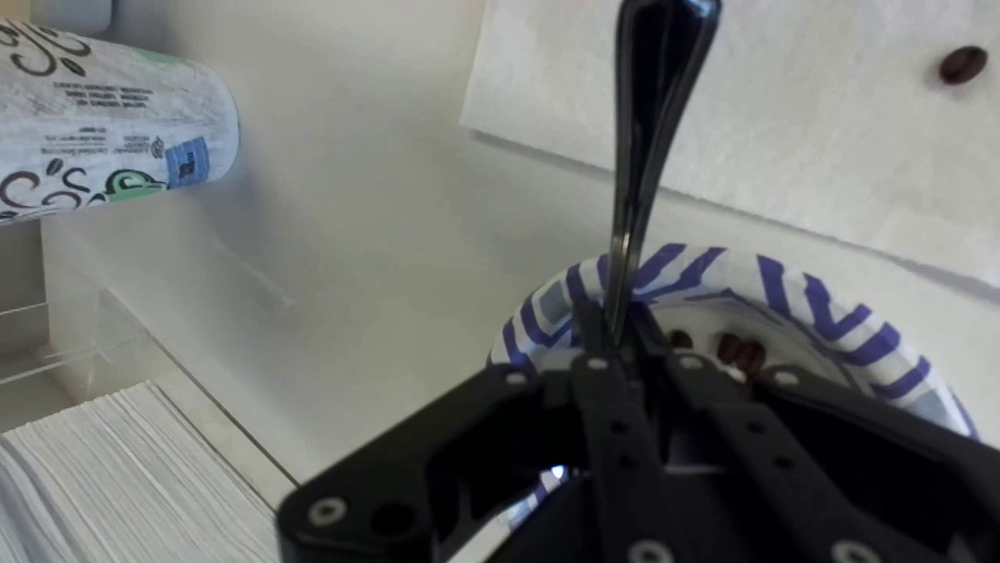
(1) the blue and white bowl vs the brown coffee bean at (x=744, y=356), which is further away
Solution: the brown coffee bean
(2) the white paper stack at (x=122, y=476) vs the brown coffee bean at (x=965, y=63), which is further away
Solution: the white paper stack
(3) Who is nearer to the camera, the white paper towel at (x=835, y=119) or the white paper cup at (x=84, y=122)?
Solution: the white paper towel
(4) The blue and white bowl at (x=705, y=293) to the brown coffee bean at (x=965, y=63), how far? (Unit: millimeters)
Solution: 84 mm
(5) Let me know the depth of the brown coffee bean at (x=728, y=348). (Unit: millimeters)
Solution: 189 mm
